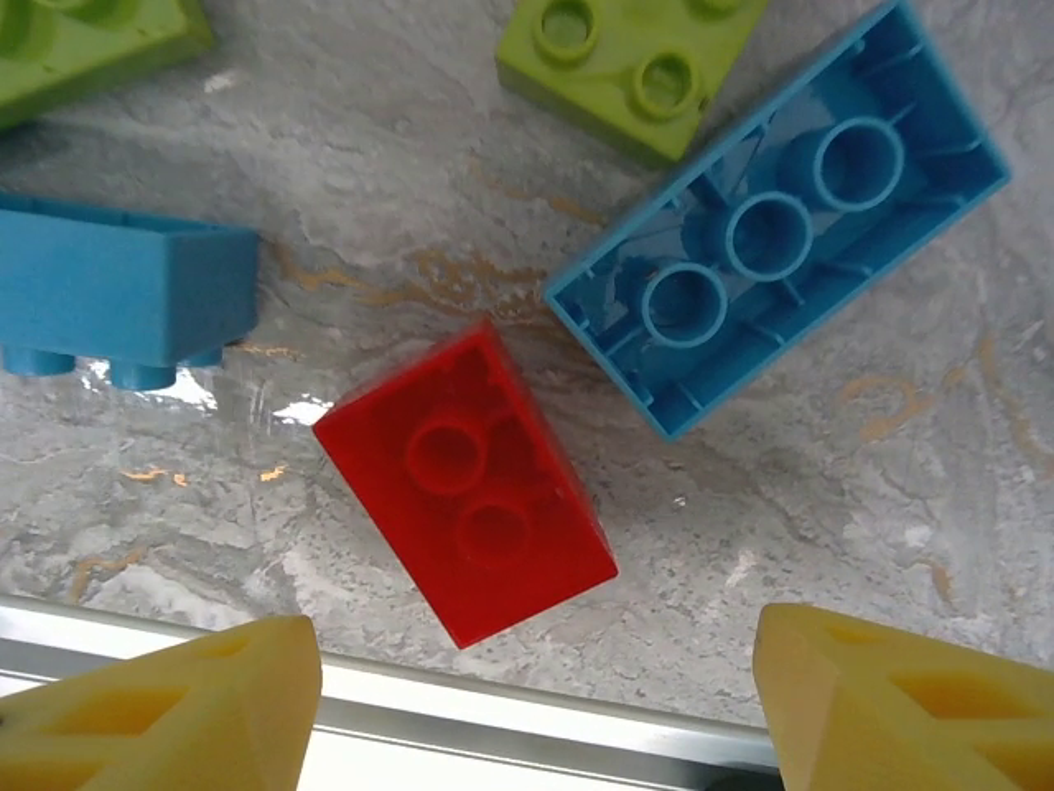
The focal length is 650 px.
The red lego near (448, 452): how long?
Answer: 1.9 in
Measure the width of the red lego near (448, 452) from the image.
Answer: 1.3 in
Distance of the light-blue lego near (868, 155) from the lens?
Answer: 3.8 in
How far does the camera sit from the red lego near (448, 452)?
Answer: 4.2 in
